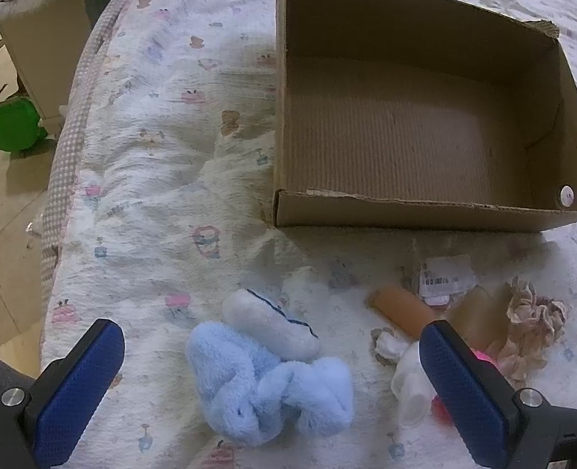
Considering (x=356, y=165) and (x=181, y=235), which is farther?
(x=356, y=165)

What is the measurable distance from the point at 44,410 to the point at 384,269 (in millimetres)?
235

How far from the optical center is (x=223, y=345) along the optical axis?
0.178 meters

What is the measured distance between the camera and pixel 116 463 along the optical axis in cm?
16.0

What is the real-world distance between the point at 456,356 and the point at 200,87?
33.7 cm

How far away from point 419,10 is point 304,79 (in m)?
0.128

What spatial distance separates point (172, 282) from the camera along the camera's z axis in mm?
241

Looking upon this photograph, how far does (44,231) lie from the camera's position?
1.010 ft

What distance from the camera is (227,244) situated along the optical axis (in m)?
0.243

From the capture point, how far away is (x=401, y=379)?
19.6 cm

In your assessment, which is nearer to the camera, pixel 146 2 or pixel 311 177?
pixel 311 177

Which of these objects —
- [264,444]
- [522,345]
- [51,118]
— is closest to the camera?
[264,444]

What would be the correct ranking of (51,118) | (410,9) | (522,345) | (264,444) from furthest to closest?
(51,118), (410,9), (522,345), (264,444)

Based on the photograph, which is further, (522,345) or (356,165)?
(356,165)

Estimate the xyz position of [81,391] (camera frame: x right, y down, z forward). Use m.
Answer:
(-0.054, 0.043, 0.075)

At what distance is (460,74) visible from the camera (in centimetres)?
32.0

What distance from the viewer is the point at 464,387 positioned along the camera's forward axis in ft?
0.259

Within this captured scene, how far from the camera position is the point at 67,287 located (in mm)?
215

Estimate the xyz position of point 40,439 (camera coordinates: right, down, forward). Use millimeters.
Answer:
(-54, 47, 53)

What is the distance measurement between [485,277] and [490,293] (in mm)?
15

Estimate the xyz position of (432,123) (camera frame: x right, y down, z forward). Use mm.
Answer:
(142, -107, 310)

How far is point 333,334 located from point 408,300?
5.7 centimetres

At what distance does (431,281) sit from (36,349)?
64.4 cm
